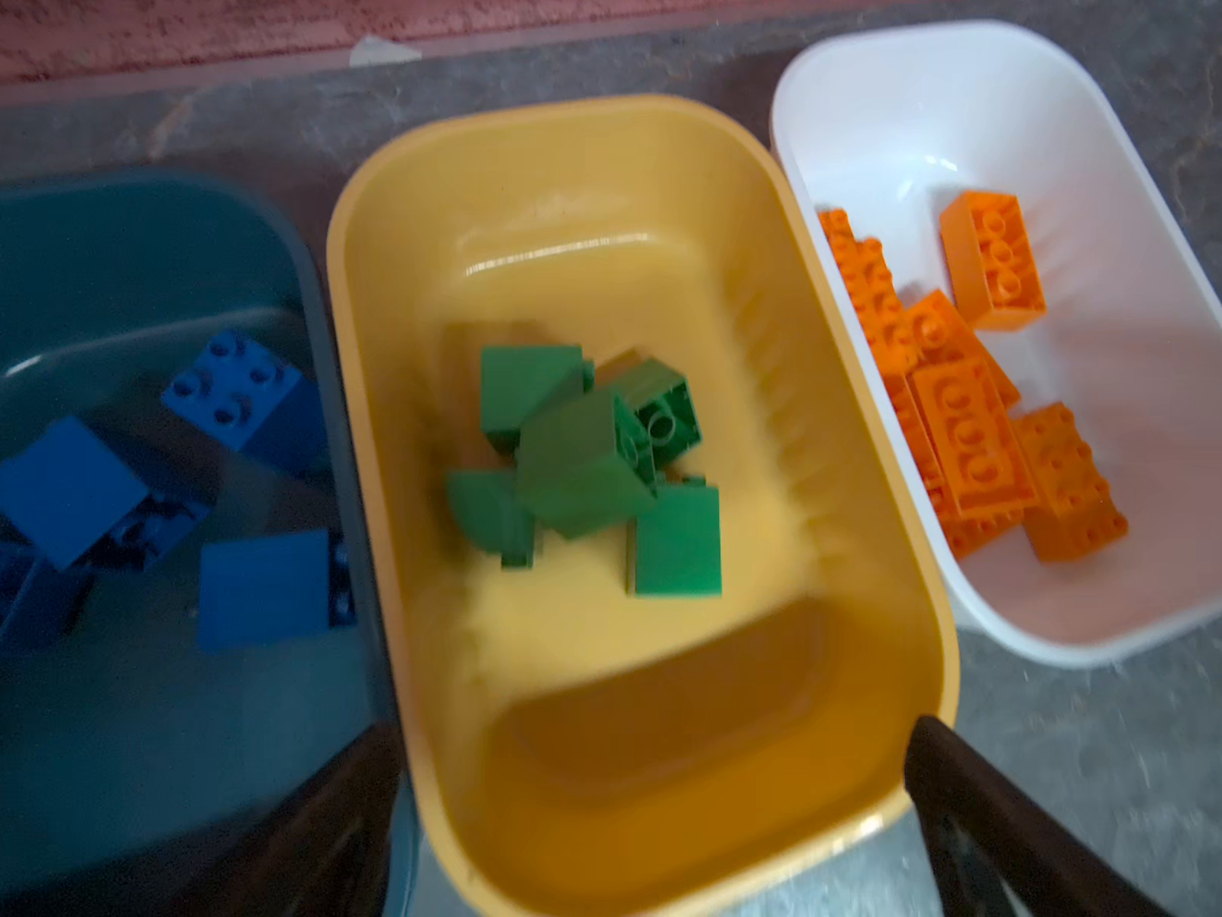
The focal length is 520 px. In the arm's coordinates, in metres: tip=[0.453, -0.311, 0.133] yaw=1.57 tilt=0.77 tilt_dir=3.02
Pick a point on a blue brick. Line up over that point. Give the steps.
Blue brick: pixel (243, 393)
Where the gripper would land: (612, 683)
Offset right in the image ~ -0.130 m
Offset up in the image ~ 0.091 m
Image right, in the arm's axes = (cos(yaw), sin(yaw)) = (cos(1.57), sin(1.57)) = (0.001, 1.000)
Image up, in the arm's axes = (-sin(yaw), cos(yaw)) = (-1.000, 0.001)
Move = offset right * image right + offset up * image up = -0.130 * (0.001, 1.000) + 0.091 * (-1.000, 0.001) = (-0.091, -0.130) m
Target = tip + move = (0.453, -0.311) + (-0.091, -0.130) = (0.362, -0.441) m
Distance to move = sqrt((-0.091)**2 + (-0.130)**2) = 0.159 m
Lined up already (within 0.02 m)? 0.159 >= 0.02, so no
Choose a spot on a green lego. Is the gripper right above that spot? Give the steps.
Green lego: pixel (584, 456)
Where the gripper would land: (612, 683)
Offset right in the image ~ -0.014 m
Offset up in the image ~ 0.069 m
Image right, in the arm's axes = (cos(yaw), sin(yaw)) = (cos(1.57), sin(1.57)) = (0.001, 1.000)
Image up, in the arm's axes = (-sin(yaw), cos(yaw)) = (-1.000, 0.001)
Move = offset right * image right + offset up * image up = -0.014 * (0.001, 1.000) + 0.069 * (-1.000, 0.001) = (-0.069, -0.014) m
Target = tip + move = (0.453, -0.311) + (-0.069, -0.014) = (0.384, -0.325) m
Distance to move = sqrt((-0.069)**2 + (-0.014)**2) = 0.070 m
Lined up (within 0.02 m)? 0.070 >= 0.02, so no
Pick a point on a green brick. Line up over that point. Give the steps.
Green brick: pixel (676, 533)
Where the gripper would land: (612, 683)
Offset right in the image ~ 0.020 m
Offset up in the image ~ 0.051 m
Image right, in the arm's axes = (cos(yaw), sin(yaw)) = (cos(1.57), sin(1.57)) = (0.001, 1.000)
Image up, in the arm's axes = (-sin(yaw), cos(yaw)) = (-1.000, 0.001)
Move = offset right * image right + offset up * image up = 0.020 * (0.001, 1.000) + 0.051 * (-1.000, 0.001) = (-0.051, 0.020) m
Target = tip + move = (0.453, -0.311) + (-0.051, 0.020) = (0.402, -0.291) m
Distance to move = sqrt((-0.051)**2 + 0.020**2) = 0.055 m
Lined up already (within 0.02 m)? 0.055 >= 0.02, so no
